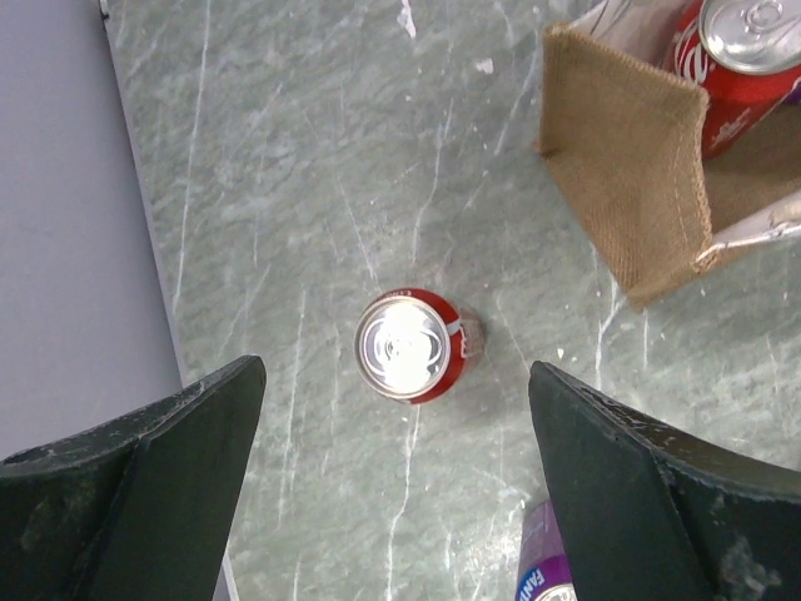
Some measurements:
<question>How wide does the Coke can @ (418,341) measure?</question>
<answer>64 mm</answer>
<question>What's the range from the camera to the Coke can @ (418,341)?</question>
<answer>259 mm</answer>
